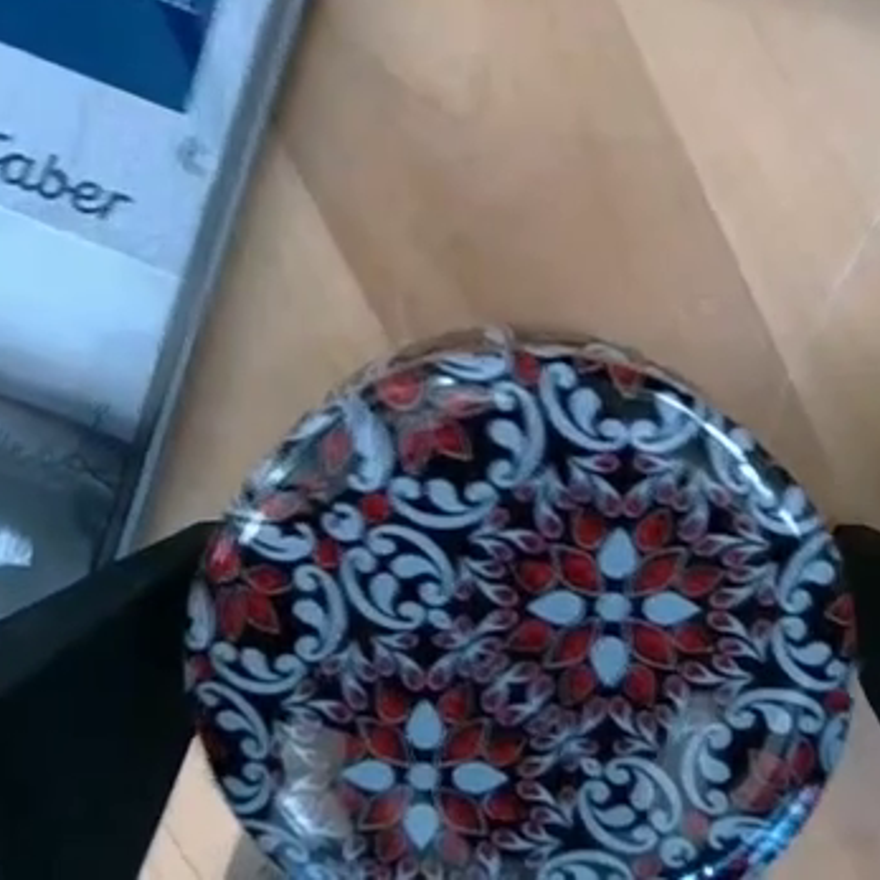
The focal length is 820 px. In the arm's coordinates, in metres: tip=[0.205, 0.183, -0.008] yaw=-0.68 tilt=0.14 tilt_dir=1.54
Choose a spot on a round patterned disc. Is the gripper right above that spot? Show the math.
Round patterned disc: pixel (516, 632)
Spot straight below the gripper: (537, 566)
Error right in the image ≈ -0.003 m
Error up in the image ≈ 0.004 m
Image right, in the arm's axes = (cos(yaw), sin(yaw)) = (cos(-0.68), sin(-0.68)) = (0.778, -0.629)
Image up, in the arm's axes = (-sin(yaw), cos(yaw)) = (0.629, 0.778)
Move = error right * image right + error up * image up = -0.003 * (0.778, -0.629) + 0.004 * (0.629, 0.778) = (0.000, 0.005) m
Target = tip + move = (0.205, 0.183) + (0.000, 0.005) = (0.205, 0.188) m
Distance to move = sqrt(0.000^2 + 0.005^2) = 0.005 m
Lined up (within 0.02 m)? 0.005 < 0.02, so yes
